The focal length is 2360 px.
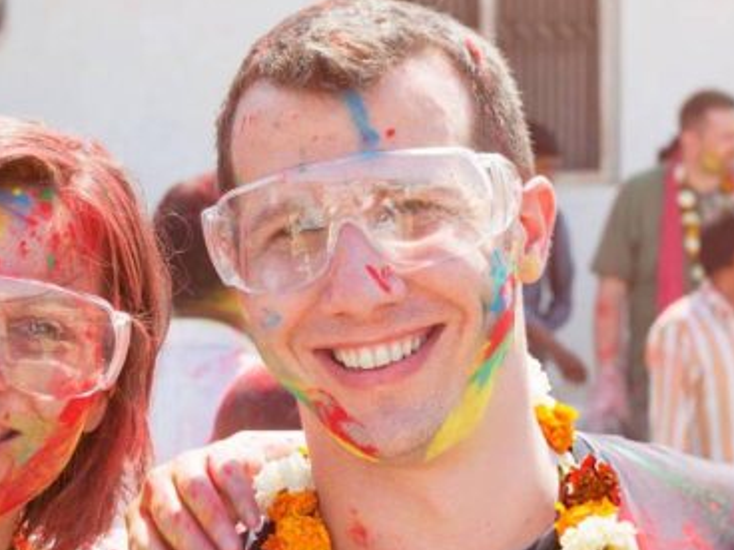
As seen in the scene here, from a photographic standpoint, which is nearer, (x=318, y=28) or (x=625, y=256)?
(x=318, y=28)

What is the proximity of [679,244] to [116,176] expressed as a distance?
5.52 meters

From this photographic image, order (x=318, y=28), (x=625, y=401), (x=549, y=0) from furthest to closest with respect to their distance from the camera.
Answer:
(x=549, y=0) > (x=625, y=401) > (x=318, y=28)

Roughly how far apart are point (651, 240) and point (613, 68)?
287 cm

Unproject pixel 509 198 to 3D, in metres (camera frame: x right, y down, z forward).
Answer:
(0.17, -0.09, 2.85)

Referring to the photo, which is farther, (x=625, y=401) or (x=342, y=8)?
(x=625, y=401)

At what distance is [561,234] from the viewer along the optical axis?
9497mm

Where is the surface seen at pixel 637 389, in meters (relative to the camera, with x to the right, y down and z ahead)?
(0.98, 0.42, 8.59)

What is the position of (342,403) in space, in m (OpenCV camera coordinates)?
(-0.03, 0.15, 2.74)

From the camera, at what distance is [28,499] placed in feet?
10.1

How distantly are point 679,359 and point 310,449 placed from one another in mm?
3847

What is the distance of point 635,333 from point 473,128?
5.83 m

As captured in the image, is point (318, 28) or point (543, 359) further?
point (543, 359)

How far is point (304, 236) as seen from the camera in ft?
9.16

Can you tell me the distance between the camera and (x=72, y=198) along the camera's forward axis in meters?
3.09

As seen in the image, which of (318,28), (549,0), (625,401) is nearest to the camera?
(318,28)

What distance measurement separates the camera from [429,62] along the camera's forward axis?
281 cm

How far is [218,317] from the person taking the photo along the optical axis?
5.03 m

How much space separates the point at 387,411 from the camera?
275cm

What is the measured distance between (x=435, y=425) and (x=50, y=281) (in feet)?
1.96

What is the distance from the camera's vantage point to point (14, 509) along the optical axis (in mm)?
3109

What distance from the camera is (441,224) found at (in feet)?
9.19

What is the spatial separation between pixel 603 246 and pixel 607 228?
7cm
